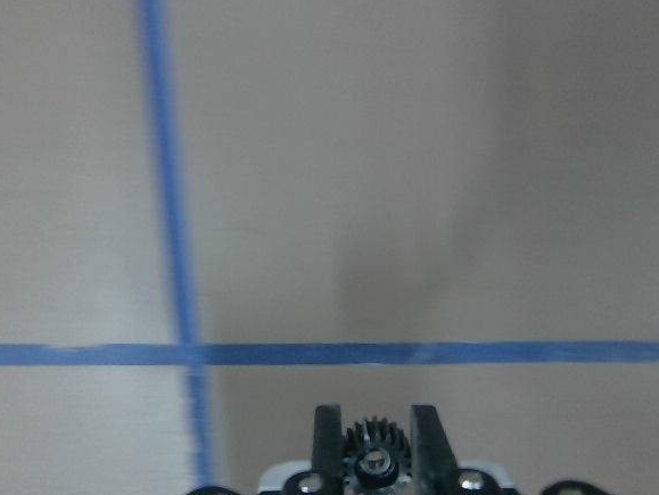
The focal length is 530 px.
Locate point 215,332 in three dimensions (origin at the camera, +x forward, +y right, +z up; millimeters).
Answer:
(247, -53, -40)

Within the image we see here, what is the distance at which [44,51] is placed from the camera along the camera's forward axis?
0.232 m

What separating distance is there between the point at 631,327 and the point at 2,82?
11.93 inches

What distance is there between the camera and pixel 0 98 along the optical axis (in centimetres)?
23.6

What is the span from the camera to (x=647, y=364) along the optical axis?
0.240 m

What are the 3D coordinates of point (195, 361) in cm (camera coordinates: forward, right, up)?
(24.9, -6.3, -5.4)

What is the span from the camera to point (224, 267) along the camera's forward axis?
0.795 ft

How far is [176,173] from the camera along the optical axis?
0.778 feet

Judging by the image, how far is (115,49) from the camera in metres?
0.231

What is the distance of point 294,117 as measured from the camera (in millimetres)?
231

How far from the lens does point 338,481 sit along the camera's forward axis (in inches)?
4.57

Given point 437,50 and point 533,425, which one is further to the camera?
point 533,425

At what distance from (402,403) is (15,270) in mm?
191

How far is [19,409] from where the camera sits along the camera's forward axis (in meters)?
0.257

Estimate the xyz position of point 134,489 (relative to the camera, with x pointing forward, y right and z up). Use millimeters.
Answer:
(260, -96, -119)

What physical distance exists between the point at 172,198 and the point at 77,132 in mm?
51

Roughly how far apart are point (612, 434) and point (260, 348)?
0.559 feet

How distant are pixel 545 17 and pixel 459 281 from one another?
119 millimetres

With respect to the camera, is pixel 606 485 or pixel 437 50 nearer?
pixel 437 50

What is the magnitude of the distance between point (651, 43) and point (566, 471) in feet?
0.646
